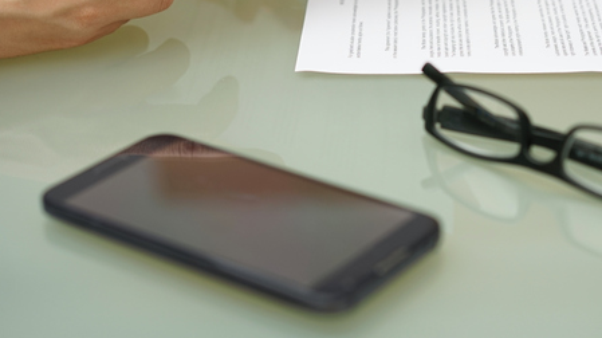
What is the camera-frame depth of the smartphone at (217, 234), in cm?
56.3
